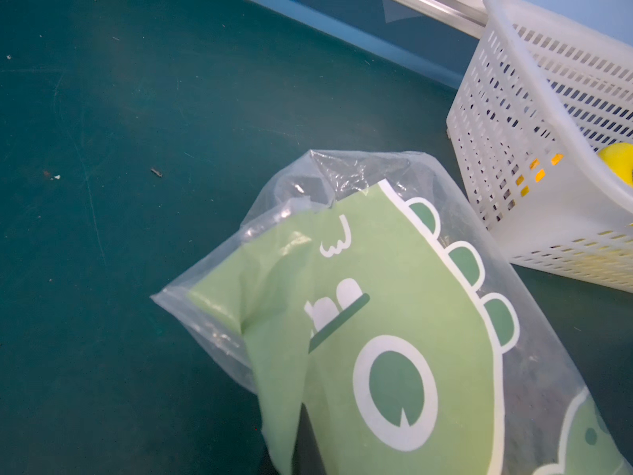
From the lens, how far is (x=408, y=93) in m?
0.337

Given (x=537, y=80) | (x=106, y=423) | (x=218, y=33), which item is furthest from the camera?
(x=218, y=33)

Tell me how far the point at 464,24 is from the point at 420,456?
38.1 cm

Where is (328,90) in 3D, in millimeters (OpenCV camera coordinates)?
(11, -148, 294)

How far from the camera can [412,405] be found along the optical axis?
112 millimetres

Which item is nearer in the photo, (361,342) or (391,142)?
(361,342)

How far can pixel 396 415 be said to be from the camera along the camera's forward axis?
108 millimetres

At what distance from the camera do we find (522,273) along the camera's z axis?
245mm

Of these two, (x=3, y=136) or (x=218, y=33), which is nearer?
(x=3, y=136)

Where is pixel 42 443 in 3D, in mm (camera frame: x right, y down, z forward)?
(-125, 88, 106)

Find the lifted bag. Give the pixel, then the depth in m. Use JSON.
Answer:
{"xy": [367, 329], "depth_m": 0.120}

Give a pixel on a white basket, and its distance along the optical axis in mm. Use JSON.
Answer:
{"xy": [532, 123], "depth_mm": 199}

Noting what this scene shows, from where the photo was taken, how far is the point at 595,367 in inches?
8.73

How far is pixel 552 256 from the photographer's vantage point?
8.82 inches

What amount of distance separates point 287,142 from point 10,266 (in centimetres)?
20.1

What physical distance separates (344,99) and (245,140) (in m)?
0.129

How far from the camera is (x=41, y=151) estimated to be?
167 mm

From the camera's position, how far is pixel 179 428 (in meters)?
0.125

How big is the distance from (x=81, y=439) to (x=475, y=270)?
0.213 m
